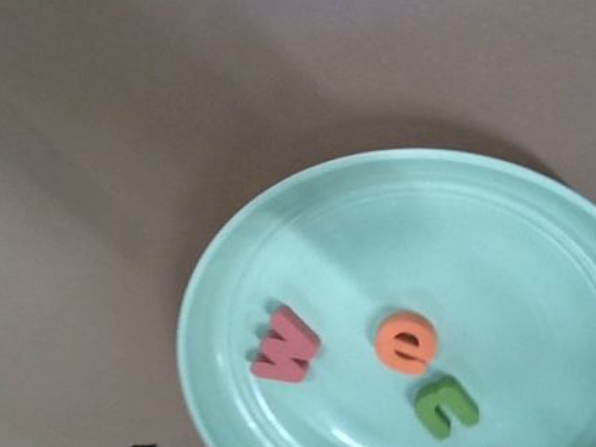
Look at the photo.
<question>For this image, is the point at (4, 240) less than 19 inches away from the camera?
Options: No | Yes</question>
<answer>Yes</answer>
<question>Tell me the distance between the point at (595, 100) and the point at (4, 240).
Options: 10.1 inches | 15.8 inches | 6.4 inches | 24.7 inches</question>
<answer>10.1 inches</answer>
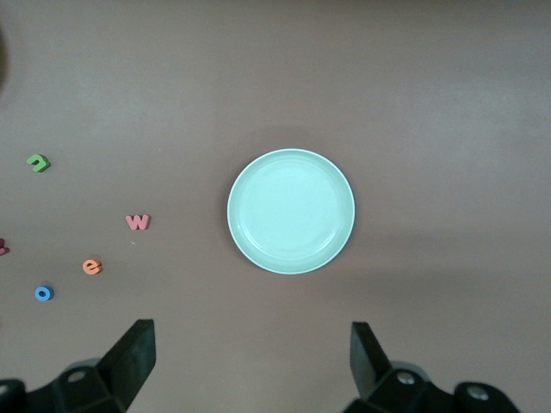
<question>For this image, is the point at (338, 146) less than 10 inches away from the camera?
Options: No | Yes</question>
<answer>No</answer>
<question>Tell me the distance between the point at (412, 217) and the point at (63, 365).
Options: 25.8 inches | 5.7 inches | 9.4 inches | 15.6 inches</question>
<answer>25.8 inches</answer>
